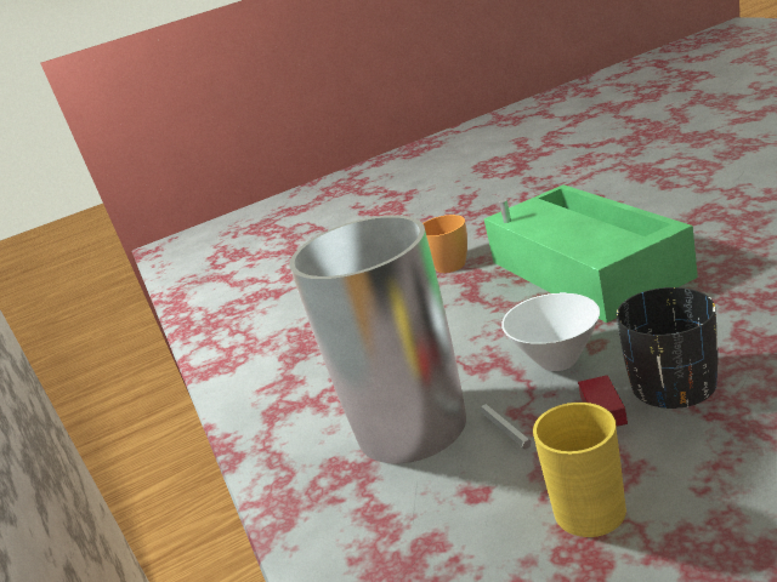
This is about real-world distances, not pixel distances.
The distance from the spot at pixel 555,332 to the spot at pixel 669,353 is 14.7cm.
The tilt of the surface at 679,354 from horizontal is 89 degrees.
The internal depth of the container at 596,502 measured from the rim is 6.6cm.
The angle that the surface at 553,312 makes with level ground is 61 degrees.
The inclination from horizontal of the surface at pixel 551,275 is 90 degrees.
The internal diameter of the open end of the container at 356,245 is 9.7cm.
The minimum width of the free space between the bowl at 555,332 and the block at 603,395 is 3.0cm.
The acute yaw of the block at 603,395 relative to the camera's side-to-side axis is 88 degrees.
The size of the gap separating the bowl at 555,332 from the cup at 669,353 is 2.7cm.
